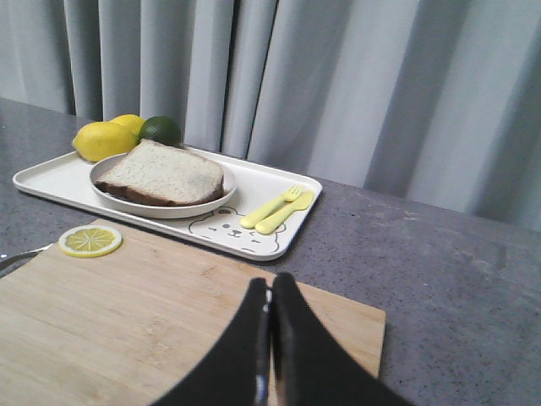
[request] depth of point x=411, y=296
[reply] About 44.6 centimetres from the camera.
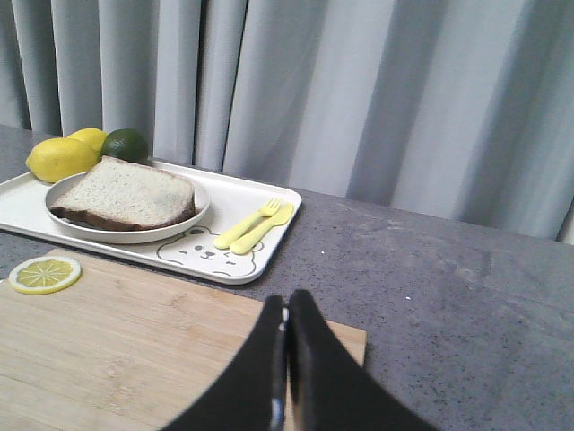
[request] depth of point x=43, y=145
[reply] About 60.9 centimetres from the camera.
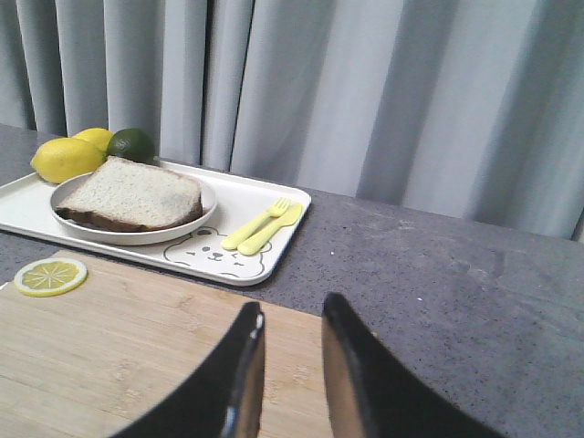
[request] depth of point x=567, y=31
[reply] About 60.3 centimetres from the camera.
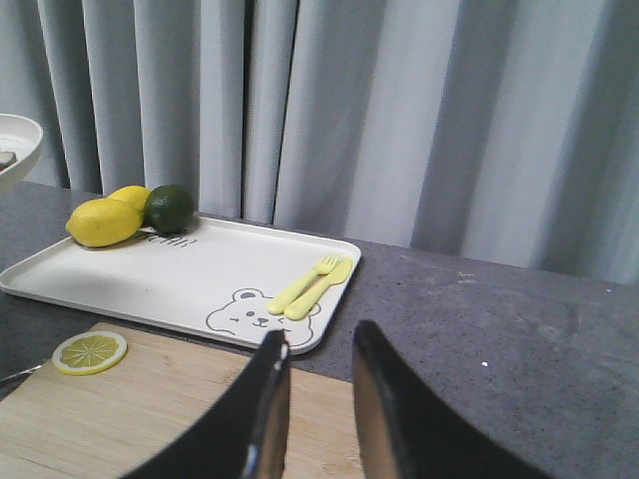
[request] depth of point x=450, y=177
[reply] About 71.3 centimetres from the camera.
